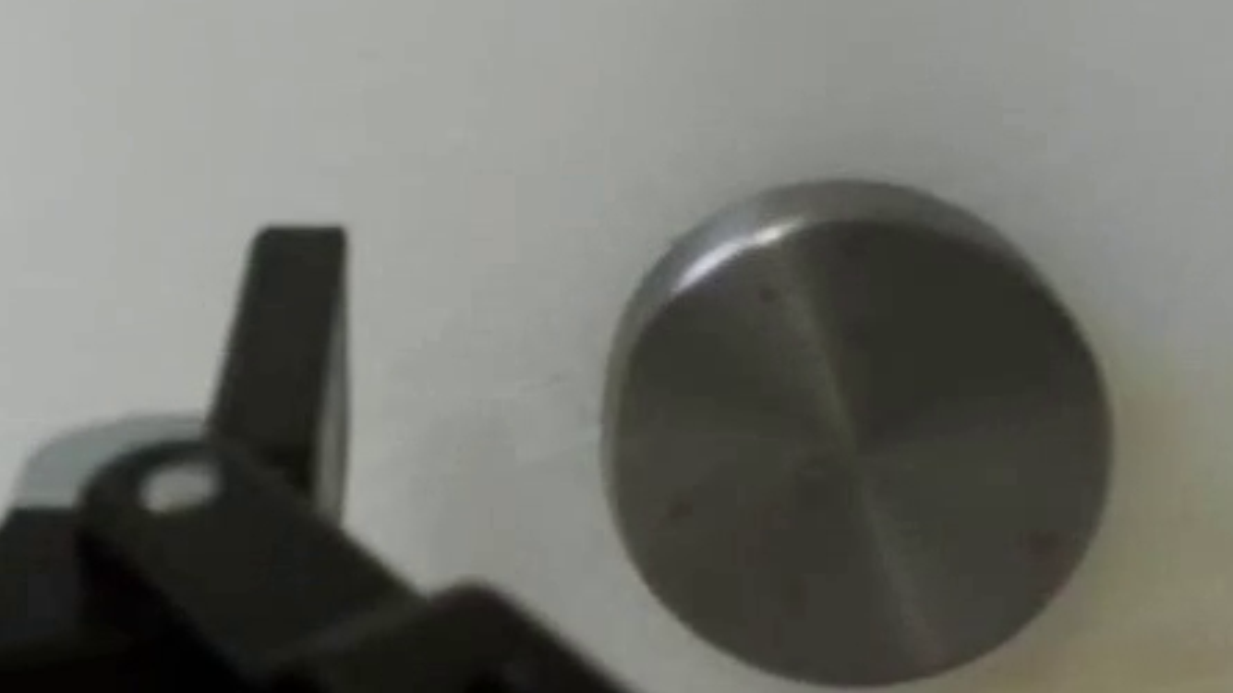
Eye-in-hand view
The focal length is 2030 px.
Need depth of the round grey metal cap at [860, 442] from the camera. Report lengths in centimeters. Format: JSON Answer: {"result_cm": 17.9}
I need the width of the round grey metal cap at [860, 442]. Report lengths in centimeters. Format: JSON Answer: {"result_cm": 4.4}
